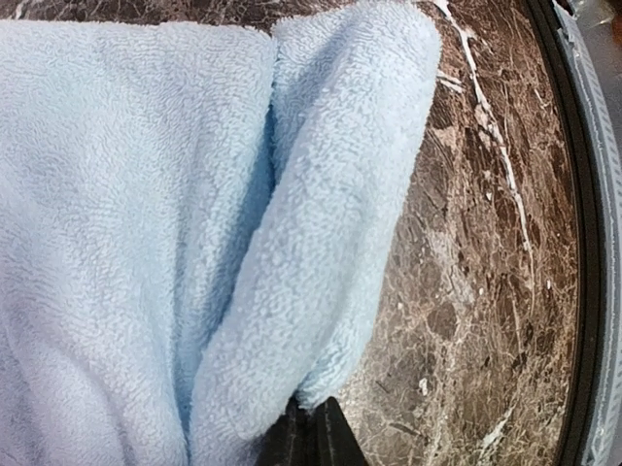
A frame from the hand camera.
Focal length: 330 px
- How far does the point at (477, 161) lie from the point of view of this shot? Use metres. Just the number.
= 0.148
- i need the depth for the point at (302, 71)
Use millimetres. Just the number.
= 90
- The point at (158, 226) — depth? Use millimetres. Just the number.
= 90
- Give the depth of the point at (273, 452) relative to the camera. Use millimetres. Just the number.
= 62
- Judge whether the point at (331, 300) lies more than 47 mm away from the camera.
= Yes
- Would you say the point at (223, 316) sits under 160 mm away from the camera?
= Yes
